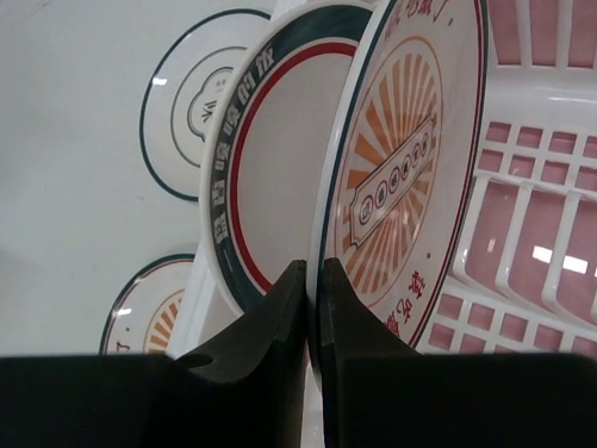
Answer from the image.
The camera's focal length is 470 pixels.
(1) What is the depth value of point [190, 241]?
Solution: 43 centimetres
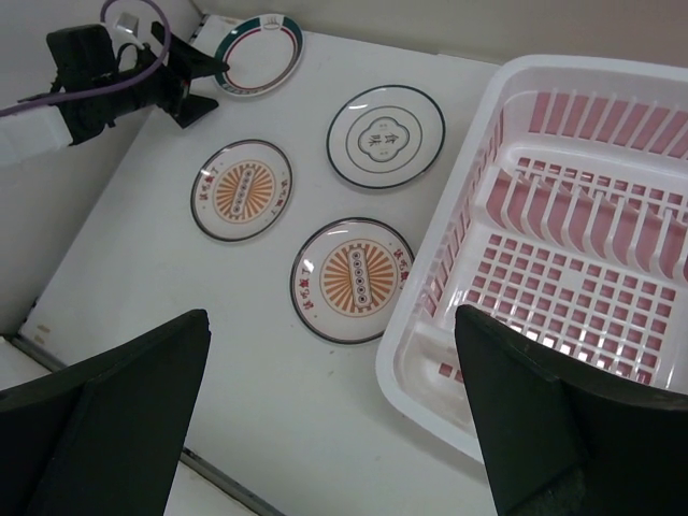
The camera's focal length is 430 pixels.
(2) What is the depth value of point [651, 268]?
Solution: 47 centimetres
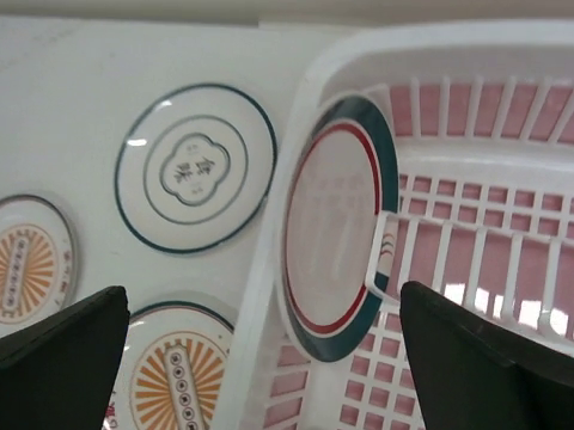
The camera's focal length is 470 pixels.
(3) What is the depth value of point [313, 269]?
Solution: 33 centimetres
